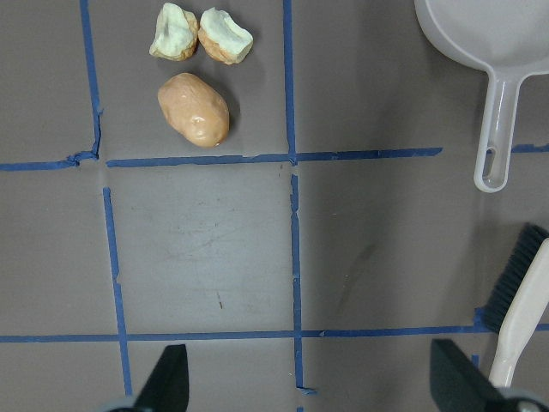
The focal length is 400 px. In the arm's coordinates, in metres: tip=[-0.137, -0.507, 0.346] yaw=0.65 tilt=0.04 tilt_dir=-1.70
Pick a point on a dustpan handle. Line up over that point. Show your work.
Dustpan handle: pixel (502, 96)
Going straight down, the gripper lands at: (295, 213)
Offset right in the picture ≈ 0.217 m
Offset up in the picture ≈ 0.132 m
Picture right, in the arm's axes = (cos(yaw), sin(yaw)) = (cos(0.65), sin(0.65)) = (0.796, 0.605)
Picture up, in the arm's axes = (-sin(yaw), cos(yaw)) = (-0.605, 0.796)
Move = offset right × picture right + offset up × picture up = 0.217 × (0.796, 0.605) + 0.132 × (-0.605, 0.796) = (0.093, 0.236) m
Target = tip + move = (-0.137, -0.507) + (0.093, 0.236) = (-0.044, -0.271) m
Distance to move = √(0.093² + 0.236²) = 0.254 m
Lined up before moving (within 0.02 m)? 0.254 ≥ 0.02, so no
